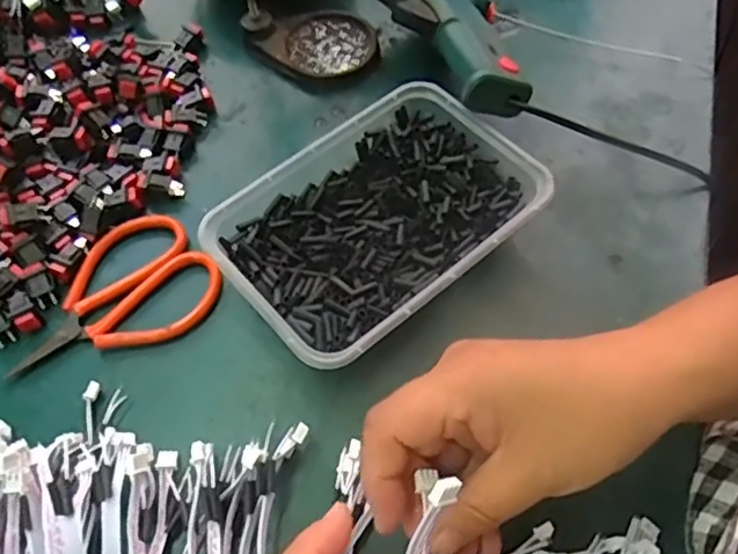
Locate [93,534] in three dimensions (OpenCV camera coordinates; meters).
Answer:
(-0.119, 0.111, 0.292)

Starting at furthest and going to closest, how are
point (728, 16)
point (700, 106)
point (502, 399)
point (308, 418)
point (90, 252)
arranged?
point (728, 16), point (700, 106), point (90, 252), point (308, 418), point (502, 399)

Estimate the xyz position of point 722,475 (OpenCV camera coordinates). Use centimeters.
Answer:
(15.3, 8.6, 29.0)

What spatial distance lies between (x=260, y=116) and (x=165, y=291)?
13.8 centimetres

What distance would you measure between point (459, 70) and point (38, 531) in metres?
0.316

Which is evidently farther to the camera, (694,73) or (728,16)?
(728,16)

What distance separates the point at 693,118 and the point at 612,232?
10.2 cm

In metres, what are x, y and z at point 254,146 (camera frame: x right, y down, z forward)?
(-0.072, -0.082, 0.425)

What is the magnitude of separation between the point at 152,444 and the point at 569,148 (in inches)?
11.57

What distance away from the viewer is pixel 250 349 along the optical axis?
1.150ft

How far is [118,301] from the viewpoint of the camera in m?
0.365

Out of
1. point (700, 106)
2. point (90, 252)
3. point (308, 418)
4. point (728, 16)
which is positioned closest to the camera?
point (308, 418)

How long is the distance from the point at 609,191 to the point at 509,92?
89 mm

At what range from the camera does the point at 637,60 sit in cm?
44.4

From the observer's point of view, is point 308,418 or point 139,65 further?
point 139,65

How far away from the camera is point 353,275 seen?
13.68 inches

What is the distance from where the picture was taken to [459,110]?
383 mm

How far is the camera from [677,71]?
1.439 feet

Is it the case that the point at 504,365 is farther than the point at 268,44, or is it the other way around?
the point at 268,44

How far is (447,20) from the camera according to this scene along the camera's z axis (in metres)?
0.402

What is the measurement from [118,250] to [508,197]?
0.719 ft

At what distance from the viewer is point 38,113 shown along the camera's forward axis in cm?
41.0

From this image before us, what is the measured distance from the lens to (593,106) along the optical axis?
428mm
